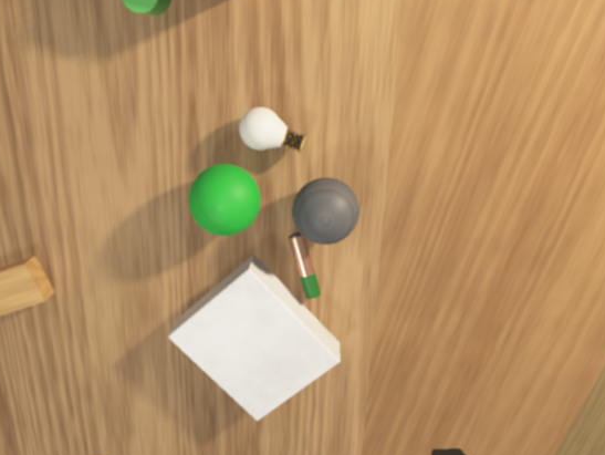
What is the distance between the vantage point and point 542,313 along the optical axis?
365 mm

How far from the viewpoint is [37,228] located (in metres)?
0.36

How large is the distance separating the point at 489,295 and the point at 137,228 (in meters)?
0.23

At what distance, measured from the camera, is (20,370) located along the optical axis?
39.4cm

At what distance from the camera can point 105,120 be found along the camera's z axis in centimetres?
33.4

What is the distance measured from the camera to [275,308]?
1.120 feet

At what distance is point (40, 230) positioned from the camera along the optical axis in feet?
1.18

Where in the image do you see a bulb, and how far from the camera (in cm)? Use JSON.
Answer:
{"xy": [268, 131], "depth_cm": 31.0}

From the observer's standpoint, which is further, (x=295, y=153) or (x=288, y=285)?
(x=288, y=285)

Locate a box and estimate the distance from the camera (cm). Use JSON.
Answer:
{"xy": [256, 339], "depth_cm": 34.9}

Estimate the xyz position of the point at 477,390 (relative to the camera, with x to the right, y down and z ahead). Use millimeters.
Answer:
(122, 115, 385)

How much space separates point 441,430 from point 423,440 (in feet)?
0.05

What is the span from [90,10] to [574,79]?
0.28 metres

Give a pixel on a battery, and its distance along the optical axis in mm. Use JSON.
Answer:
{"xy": [304, 266], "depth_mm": 348}

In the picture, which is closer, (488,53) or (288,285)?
(488,53)

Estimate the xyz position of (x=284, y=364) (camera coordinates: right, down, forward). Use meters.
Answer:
(-0.012, 0.090, 0.354)

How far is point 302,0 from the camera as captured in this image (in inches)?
12.19

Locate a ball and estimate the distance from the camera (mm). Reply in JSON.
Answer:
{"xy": [325, 210], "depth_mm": 306}

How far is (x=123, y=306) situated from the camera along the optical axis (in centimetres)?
37.4

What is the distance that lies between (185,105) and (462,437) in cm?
30.3
